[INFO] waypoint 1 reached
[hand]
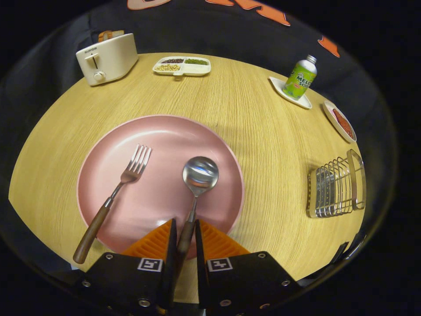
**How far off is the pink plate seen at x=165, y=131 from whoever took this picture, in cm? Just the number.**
20.5

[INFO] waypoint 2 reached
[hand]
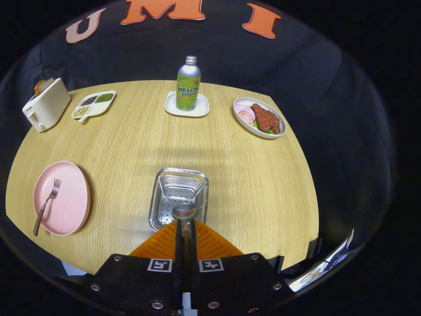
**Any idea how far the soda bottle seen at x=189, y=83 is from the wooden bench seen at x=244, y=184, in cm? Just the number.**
31.1

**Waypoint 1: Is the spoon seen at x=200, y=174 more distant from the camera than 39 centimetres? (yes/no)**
No.

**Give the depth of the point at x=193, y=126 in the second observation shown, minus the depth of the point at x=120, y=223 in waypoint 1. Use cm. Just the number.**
24.8

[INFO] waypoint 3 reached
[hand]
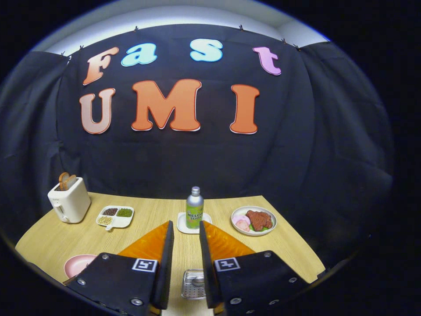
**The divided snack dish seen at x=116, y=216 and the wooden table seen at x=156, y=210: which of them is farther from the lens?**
wooden table

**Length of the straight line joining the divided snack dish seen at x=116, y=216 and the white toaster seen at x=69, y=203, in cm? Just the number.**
21.7

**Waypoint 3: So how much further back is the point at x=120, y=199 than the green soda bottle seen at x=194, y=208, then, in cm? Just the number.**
17.8

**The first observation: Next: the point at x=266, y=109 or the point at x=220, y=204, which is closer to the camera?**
point at x=220, y=204

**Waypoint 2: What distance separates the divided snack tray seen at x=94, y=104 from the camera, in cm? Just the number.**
34.5

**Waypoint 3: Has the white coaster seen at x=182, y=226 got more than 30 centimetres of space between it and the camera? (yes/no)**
Yes.

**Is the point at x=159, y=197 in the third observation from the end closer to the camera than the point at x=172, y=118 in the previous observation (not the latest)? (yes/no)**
Yes.

